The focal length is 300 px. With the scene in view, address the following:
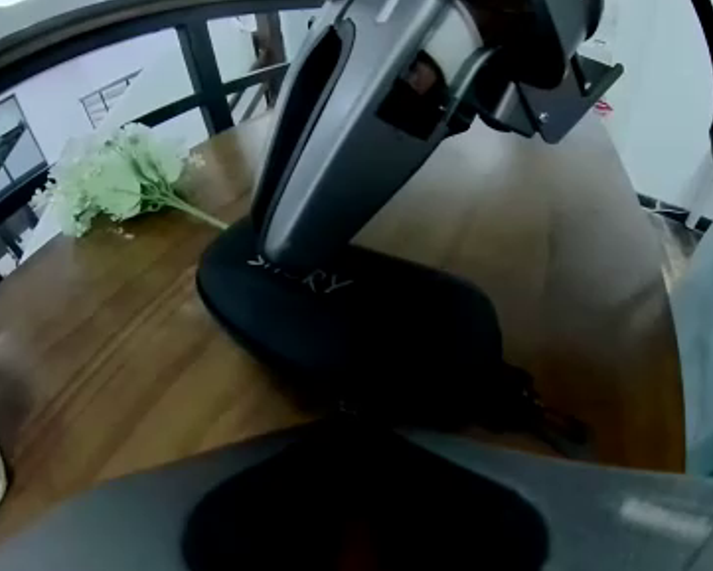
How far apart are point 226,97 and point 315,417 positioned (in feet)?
2.40

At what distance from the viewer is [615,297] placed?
6.07 inches

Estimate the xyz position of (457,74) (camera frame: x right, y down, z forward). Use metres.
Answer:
(0.031, -0.064, 0.076)

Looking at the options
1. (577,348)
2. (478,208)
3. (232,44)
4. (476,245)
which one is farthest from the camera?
(232,44)

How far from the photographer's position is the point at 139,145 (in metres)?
0.28

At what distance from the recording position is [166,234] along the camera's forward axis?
0.25 m

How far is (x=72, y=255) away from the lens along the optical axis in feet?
0.79

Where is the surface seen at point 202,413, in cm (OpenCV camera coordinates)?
(-7.6, 6.4, 13.2)

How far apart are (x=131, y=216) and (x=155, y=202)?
0.093 ft

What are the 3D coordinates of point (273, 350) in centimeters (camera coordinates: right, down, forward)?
(-3.1, 2.5, 10.9)

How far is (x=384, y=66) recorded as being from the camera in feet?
0.20

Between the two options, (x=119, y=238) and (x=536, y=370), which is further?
(x=119, y=238)

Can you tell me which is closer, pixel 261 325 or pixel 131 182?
pixel 261 325

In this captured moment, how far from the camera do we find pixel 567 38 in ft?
0.19

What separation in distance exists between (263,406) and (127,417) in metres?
0.08

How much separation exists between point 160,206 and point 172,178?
3.2 centimetres

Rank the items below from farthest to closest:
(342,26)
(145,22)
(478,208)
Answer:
(145,22) > (478,208) > (342,26)

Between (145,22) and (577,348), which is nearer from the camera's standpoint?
(577,348)

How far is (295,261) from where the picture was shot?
102 mm

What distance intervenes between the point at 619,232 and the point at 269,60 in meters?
2.94

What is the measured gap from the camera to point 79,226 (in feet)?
0.84

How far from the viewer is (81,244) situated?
10.04 inches

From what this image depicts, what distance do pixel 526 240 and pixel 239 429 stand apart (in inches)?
8.41
